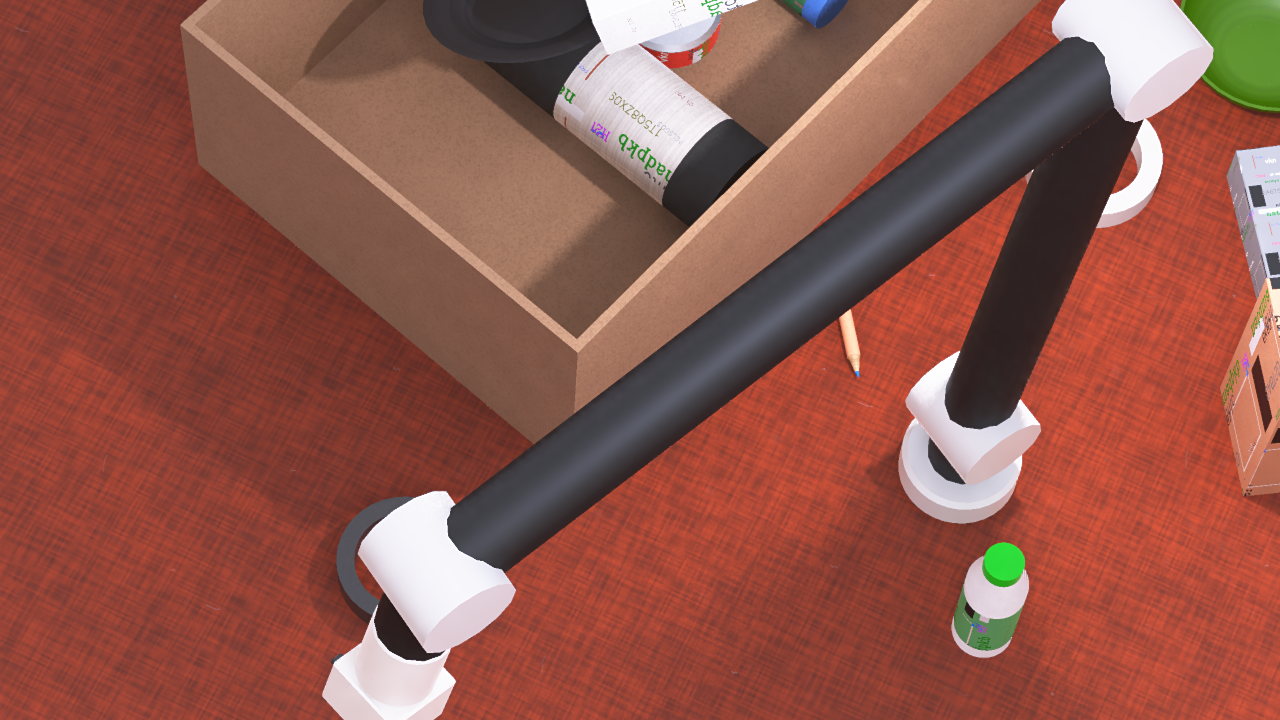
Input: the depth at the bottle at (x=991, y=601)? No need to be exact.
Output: roughly 2.8m
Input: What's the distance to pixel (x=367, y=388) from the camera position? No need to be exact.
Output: roughly 3.0m
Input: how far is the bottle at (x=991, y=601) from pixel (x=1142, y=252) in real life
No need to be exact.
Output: roughly 0.4m
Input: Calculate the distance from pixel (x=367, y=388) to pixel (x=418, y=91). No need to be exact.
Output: roughly 0.3m
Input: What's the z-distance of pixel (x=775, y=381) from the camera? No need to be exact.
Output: roughly 3.0m
